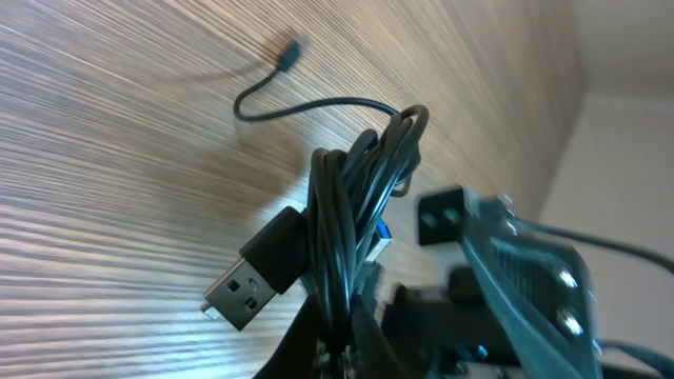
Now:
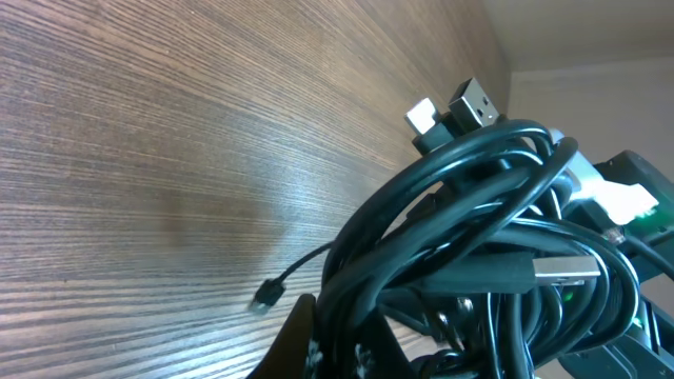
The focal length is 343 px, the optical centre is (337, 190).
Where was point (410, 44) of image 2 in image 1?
[469, 25]
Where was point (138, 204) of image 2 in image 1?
[65, 122]
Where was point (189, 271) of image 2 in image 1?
[125, 220]
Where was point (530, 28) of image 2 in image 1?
[621, 42]
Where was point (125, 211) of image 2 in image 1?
[45, 126]
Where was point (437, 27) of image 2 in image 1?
[508, 15]
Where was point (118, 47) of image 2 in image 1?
out of view
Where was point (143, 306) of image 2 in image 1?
[53, 249]
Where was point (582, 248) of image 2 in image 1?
moved
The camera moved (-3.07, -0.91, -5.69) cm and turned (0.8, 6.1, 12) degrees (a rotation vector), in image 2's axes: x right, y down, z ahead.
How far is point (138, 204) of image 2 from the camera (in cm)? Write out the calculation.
In image 1: (65, 122)
Lens distortion: small
Without the rotation = (65, 122) rotated by (-0.8, -6.1, -12) degrees = (-8, 188)
Shift in x = -8 − 138 = -146 px
Pixels from centre = -8 − 337 = -345 px
Depth = (focal length × move right − pixels from centre × move ahead) / shift = (343 × (-3.07) − (-345) × (-5.69)) / (-146) = (-1053.01 − 1963.05) / (-146) = -3016.06 / (-146) = 20.7 cm
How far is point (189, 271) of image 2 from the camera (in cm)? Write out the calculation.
In image 1: (125, 220)
Lens distortion: small
Without the rotation = (125, 220) rotated by (-0.8, -6.1, -12) degrees = (83, 278)
Shift in x = 83 − 189 = -106 px
Pixels from centre = 83 − 337 = -254 px
Depth = (focal length × move right − pixels from centre × move ahead) / shift = (343 × (-3.07) − (-254) × (-5.69)) / (-106) = (-1053.01 − 1445.26) / (-106) = -2498.27 / (-106) = 23.6 cm
